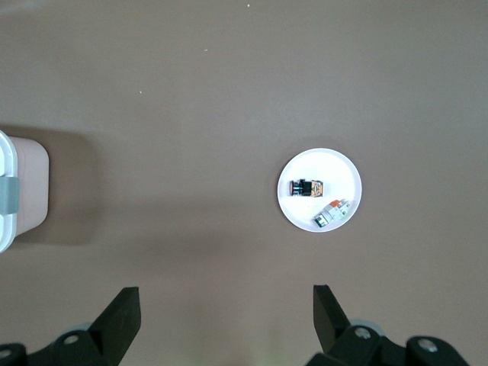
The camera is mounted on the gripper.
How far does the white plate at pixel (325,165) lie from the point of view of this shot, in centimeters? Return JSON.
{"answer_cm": 64.9}
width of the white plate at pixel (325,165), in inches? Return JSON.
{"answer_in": 7.3}
